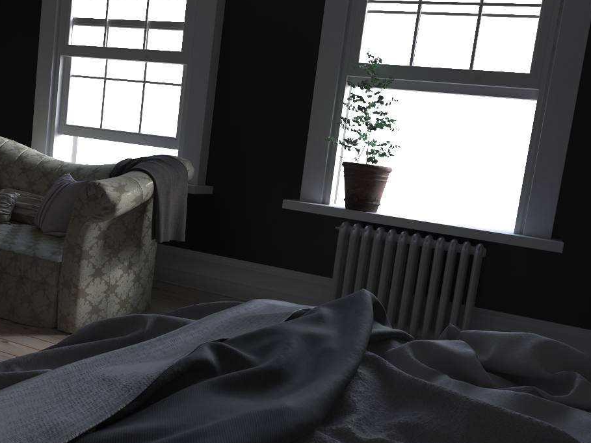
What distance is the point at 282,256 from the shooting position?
187 inches

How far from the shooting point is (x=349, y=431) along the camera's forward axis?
1125 mm

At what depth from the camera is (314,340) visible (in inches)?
57.2

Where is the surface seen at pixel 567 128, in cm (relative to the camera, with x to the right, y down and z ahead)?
(180, -61, 381)

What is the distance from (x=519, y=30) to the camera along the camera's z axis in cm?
394

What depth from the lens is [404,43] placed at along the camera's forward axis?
4.24 m

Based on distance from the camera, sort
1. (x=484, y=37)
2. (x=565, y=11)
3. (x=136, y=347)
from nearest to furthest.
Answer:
(x=136, y=347), (x=565, y=11), (x=484, y=37)

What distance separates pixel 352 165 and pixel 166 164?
130 cm

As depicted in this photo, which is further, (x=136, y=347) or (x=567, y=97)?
(x=567, y=97)

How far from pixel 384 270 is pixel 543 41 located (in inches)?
73.6

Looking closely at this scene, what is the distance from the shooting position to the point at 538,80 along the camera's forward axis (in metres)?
3.89

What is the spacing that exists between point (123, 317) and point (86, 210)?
1.94m

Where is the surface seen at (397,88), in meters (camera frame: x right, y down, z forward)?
(0.76, -0.99, 4.30)

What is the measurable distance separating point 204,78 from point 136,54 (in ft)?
2.42

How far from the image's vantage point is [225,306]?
1921 mm

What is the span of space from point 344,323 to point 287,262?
10.3 feet

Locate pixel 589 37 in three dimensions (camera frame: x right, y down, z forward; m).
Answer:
(1.97, -1.23, 3.87)

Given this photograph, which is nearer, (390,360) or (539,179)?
(390,360)

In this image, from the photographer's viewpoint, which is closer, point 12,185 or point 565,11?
point 565,11

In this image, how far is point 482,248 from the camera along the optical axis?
12.6ft

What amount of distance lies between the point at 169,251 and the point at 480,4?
319cm

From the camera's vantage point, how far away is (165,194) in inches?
145

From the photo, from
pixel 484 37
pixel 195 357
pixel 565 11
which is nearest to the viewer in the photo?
pixel 195 357
